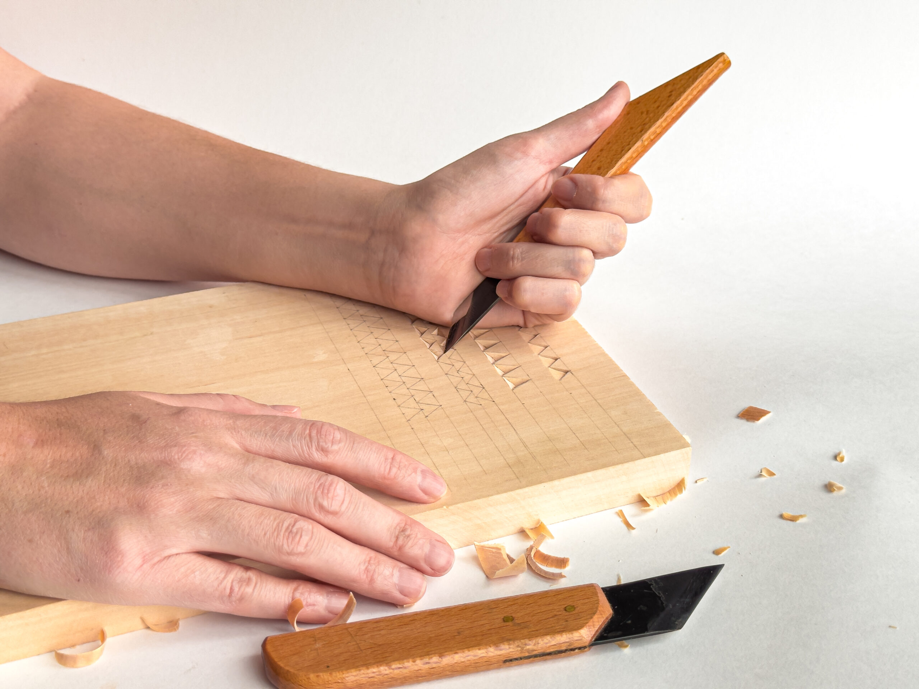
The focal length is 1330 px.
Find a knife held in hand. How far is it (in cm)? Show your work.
Position in the image: (612, 157)
Edge pixels: (444, 350), (722, 52)
Size in the image = √((722 - 444)² + (350 - 52)²) = 408 px
Actual size ≈ 15.6 cm
Distance = focal length × actual size / size in the image = 1330 × 15.6 / 408 = 50.9 cm
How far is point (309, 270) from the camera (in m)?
0.573
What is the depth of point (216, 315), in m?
0.559
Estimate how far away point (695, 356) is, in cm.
56.7
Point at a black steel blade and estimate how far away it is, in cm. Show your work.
Position in the image: (654, 604)
Edge pixels: (591, 644), (723, 566)
Size in the image = √((723 - 591)² + (644 - 566)²) = 153 px
Actual size ≈ 5.0 cm
Distance = focal length × actual size / size in the image = 1330 × 5.0 / 153 = 43.5 cm
